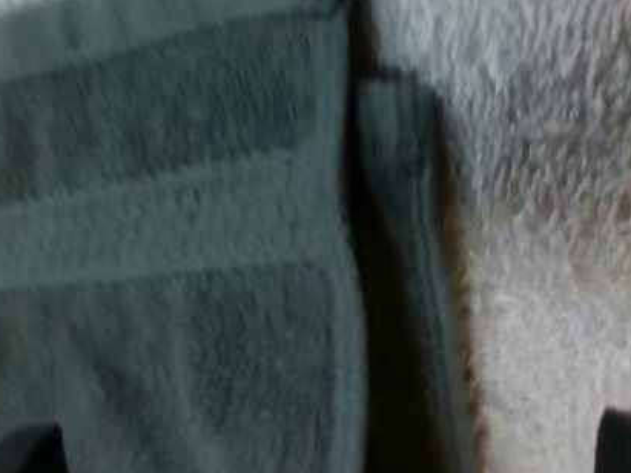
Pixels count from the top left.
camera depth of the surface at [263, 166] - 0.226 metres
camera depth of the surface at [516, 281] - 0.196 metres
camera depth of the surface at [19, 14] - 0.263 metres
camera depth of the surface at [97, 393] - 0.273 metres
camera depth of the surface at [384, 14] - 0.202 metres
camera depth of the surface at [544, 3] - 0.184 metres
